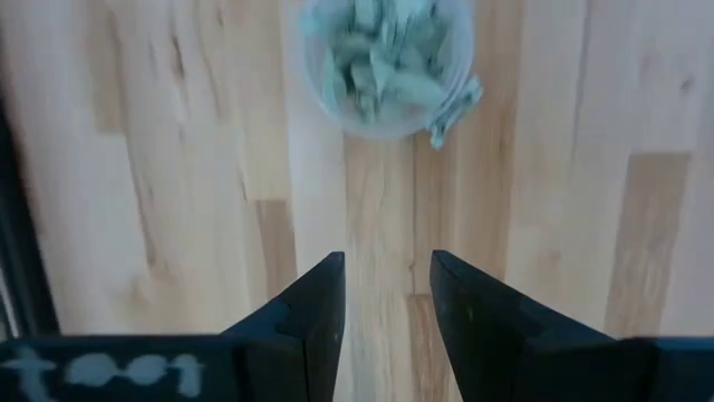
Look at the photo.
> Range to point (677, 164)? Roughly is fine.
0.27 m from the camera.
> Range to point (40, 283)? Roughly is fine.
0.32 m from the camera.
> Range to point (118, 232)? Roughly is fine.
0.31 m from the camera.
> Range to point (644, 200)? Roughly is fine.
0.28 m from the camera.
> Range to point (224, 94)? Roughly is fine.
0.28 m from the camera.
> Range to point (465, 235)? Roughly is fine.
0.29 m from the camera.
